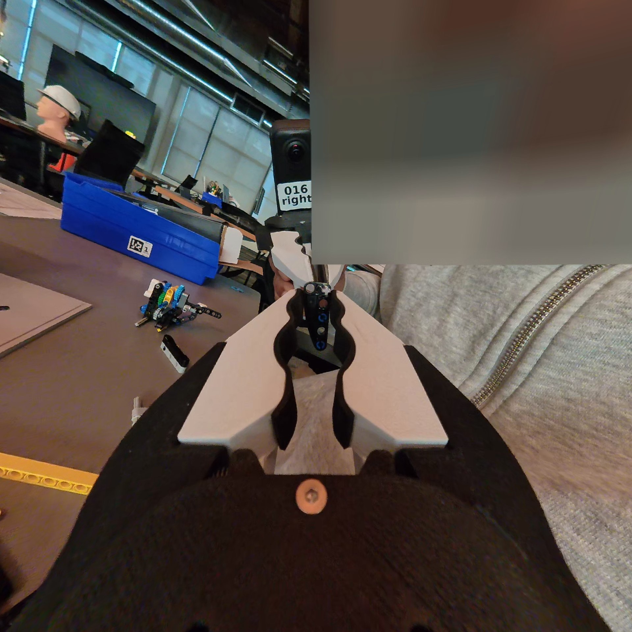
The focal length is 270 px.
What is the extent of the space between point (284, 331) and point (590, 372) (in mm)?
162

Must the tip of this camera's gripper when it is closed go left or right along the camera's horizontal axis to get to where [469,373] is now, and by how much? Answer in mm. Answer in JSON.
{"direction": "right", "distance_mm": 115}

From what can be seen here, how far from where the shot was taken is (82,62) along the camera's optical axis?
14.457 feet

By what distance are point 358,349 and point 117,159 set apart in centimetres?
282.9

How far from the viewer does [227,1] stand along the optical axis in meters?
3.421

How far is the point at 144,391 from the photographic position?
243 millimetres

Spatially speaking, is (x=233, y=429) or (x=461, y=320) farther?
(x=461, y=320)

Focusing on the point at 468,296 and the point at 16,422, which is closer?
the point at 16,422

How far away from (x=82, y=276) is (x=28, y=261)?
0.055 m

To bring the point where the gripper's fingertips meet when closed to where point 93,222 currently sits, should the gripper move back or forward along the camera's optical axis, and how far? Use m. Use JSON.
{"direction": "forward", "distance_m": 0.346}

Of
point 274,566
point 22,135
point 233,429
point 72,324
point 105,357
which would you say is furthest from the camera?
point 22,135

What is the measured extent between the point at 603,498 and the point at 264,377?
0.143 metres

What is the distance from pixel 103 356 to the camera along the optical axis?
0.257 m

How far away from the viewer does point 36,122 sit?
4.531 meters

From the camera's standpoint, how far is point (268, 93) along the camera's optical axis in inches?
172.37

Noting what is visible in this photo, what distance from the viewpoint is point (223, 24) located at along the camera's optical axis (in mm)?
3586

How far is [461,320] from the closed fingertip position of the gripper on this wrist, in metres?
0.150

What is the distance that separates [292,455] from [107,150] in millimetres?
2669

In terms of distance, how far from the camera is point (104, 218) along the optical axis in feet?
1.637

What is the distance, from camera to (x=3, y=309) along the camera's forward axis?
246 mm

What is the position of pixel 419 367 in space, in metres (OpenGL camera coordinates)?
(0.033, -0.016, -0.085)

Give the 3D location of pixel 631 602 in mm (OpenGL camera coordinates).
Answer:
(106, -96, -89)

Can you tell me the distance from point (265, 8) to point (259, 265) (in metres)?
3.425

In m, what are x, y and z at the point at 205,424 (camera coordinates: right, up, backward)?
(-0.028, -0.027, -0.067)

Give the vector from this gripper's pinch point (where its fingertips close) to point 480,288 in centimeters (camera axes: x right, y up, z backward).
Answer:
(14.1, 0.9, -7.4)

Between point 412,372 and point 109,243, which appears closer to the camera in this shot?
point 412,372

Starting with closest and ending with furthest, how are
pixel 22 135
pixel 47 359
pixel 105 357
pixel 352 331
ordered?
pixel 352 331, pixel 47 359, pixel 105 357, pixel 22 135
